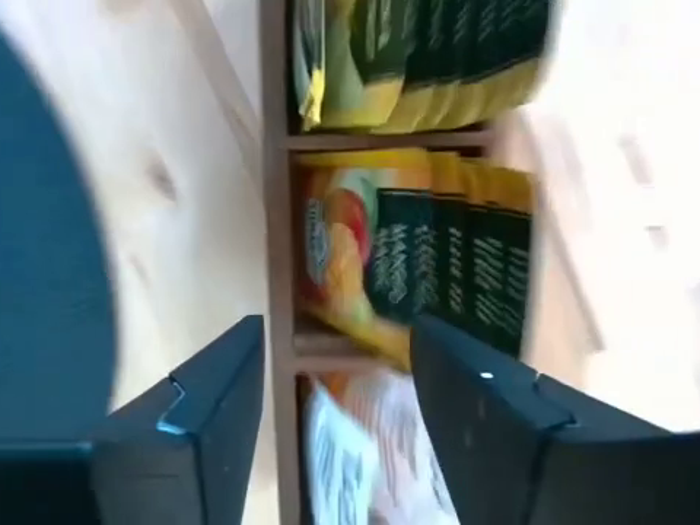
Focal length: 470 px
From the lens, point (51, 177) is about 18 centimeters away.
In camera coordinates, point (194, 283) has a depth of 20 centimeters.
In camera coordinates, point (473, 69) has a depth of 12 centimeters.
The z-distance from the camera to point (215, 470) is 6 centimeters.
